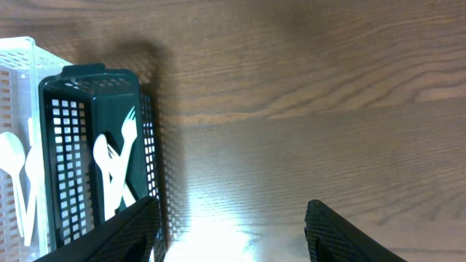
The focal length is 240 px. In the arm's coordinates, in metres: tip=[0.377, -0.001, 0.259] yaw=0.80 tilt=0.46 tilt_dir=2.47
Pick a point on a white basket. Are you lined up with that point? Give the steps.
White basket: pixel (30, 64)
Going straight down, the gripper lands at: (239, 157)
Offset right in the picture ≈ -0.259 m
Offset up in the picture ≈ 0.118 m
Picture right, in the arm's axes = (cos(yaw), sin(yaw)) = (cos(0.80), sin(0.80)) = (0.697, 0.717)
Picture up, in the arm's axes = (-sin(yaw), cos(yaw)) = (-0.717, 0.697)
Move = offset right × picture right + offset up × picture up = -0.259 × (0.697, 0.717) + 0.118 × (-0.717, 0.697) = (-0.265, -0.103) m
Goal = tip + move = (0.377, -0.001) + (-0.265, -0.103) = (0.112, -0.104) m
Length of the move = √((-0.265)² + (-0.103)²) = 0.284 m
Lined up (within 0.02 m)? 0.284 ≥ 0.02, so no
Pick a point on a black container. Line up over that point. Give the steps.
Black container: pixel (89, 95)
Going straight down, the gripper lands at: (239, 157)
Offset right in the picture ≈ -0.228 m
Offset up in the picture ≈ 0.092 m
Picture right, in the arm's axes = (cos(yaw), sin(yaw)) = (cos(0.80), sin(0.80)) = (0.697, 0.717)
Picture up, in the arm's axes = (-sin(yaw), cos(yaw)) = (-0.717, 0.697)
Move = offset right × picture right + offset up × picture up = -0.228 × (0.697, 0.717) + 0.092 × (-0.717, 0.697) = (-0.225, -0.099) m
Goal = tip + move = (0.377, -0.001) + (-0.225, -0.099) = (0.152, -0.100) m
Length of the move = √((-0.225)² + (-0.099)²) = 0.246 m
Lined up before moving (within 0.02 m)? 0.246 ≥ 0.02, so no
